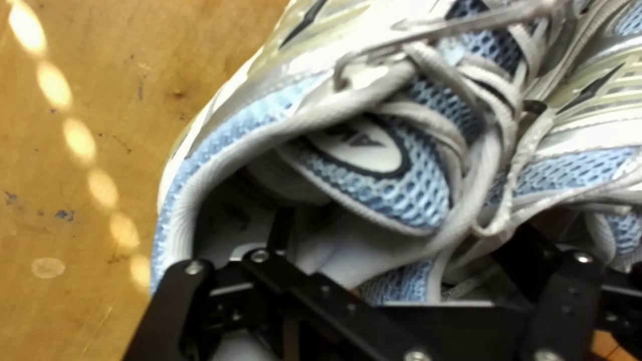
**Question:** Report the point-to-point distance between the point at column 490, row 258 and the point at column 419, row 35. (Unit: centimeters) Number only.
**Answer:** 10.2

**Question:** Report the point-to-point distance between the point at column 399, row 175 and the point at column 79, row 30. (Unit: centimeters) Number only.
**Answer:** 16.8

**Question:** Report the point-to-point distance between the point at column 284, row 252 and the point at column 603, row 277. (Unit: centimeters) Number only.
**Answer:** 9.7

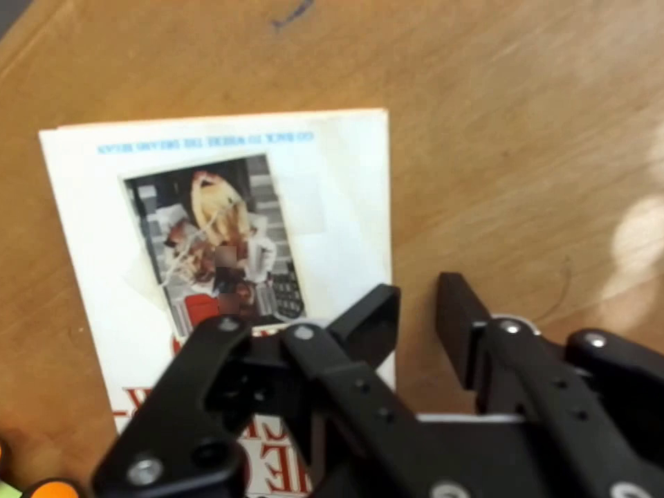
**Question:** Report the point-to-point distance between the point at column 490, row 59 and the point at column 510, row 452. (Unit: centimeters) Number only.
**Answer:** 10.8

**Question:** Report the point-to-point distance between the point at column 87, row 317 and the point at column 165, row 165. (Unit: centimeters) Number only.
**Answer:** 8.3

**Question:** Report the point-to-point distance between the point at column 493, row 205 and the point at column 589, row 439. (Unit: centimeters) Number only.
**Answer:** 9.1

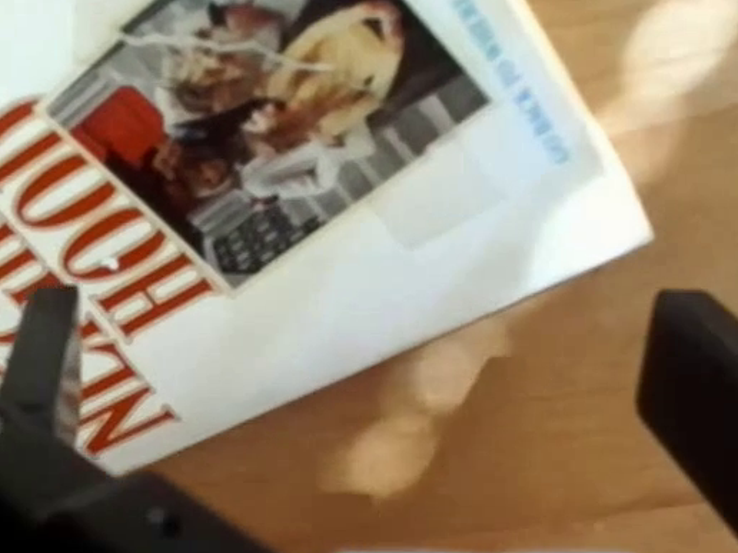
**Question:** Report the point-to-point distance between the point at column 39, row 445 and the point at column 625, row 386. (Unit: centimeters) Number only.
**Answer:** 13.9

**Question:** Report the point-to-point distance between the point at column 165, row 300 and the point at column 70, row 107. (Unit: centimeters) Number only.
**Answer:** 4.2

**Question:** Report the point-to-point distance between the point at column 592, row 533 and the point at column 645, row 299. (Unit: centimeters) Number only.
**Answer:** 5.9

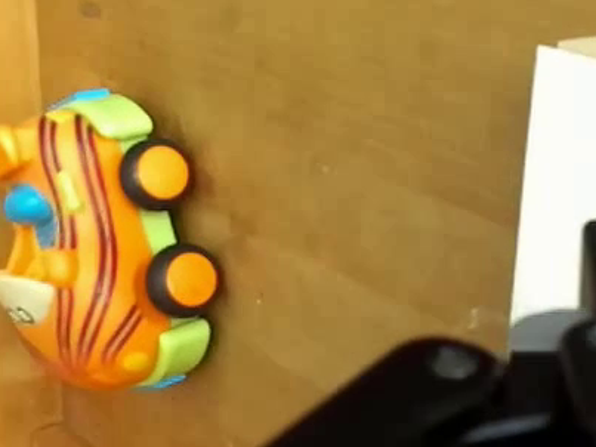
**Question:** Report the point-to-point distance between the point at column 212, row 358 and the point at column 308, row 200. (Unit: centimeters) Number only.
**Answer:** 11.0

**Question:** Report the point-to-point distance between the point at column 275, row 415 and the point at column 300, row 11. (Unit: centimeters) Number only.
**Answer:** 16.2

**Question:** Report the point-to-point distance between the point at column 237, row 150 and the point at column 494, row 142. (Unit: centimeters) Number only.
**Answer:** 13.8

